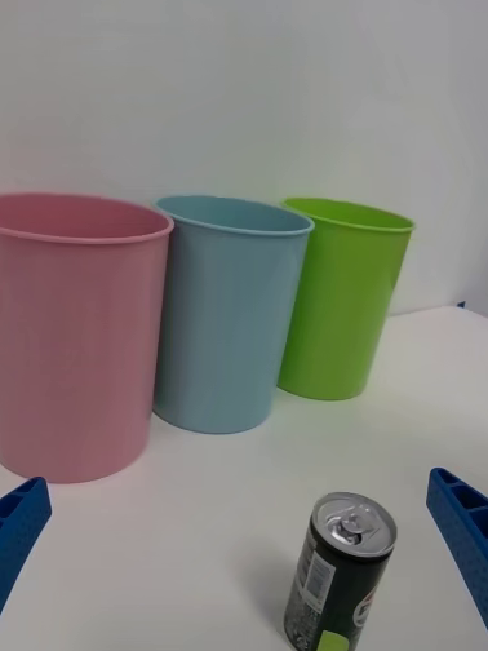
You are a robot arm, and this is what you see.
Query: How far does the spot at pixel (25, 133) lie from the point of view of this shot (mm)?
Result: Depth: 458 millimeters.
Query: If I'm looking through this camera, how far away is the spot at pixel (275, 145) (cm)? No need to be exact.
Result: 62 centimeters from the camera.
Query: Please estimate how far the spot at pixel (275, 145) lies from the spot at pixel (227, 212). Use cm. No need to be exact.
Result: About 11 centimeters apart.
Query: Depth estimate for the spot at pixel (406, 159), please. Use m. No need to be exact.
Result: Around 0.77 meters.
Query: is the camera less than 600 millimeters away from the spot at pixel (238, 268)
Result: yes
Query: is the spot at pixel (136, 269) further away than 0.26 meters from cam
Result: yes
